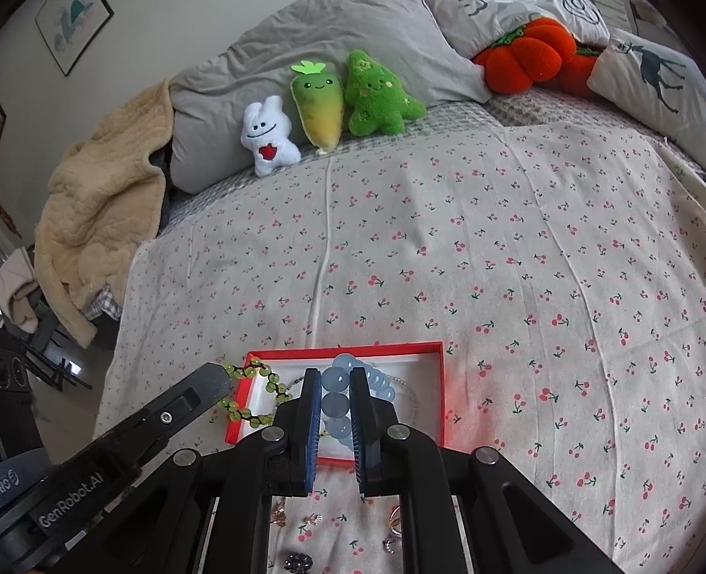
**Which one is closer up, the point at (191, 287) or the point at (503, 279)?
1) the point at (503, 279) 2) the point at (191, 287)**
1)

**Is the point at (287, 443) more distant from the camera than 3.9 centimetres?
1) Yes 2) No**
1)

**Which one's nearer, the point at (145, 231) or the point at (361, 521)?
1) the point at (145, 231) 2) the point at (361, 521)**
2)

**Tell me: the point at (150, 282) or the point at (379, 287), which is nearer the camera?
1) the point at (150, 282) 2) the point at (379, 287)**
2)

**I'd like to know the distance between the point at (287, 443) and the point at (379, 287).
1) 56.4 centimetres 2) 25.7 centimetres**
2)

